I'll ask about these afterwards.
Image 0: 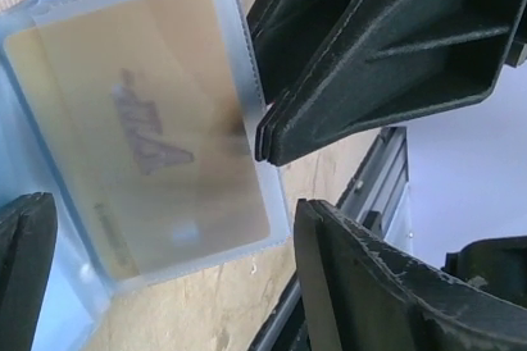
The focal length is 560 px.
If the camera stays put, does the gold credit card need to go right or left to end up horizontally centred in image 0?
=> right
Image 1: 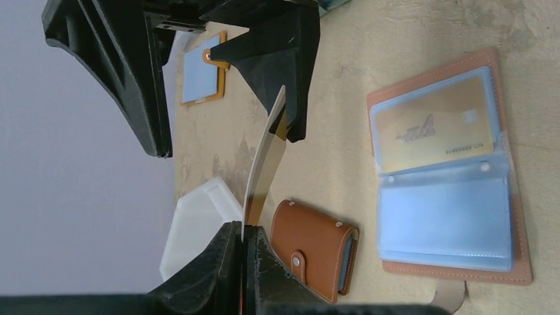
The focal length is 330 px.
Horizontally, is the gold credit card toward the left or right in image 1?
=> right
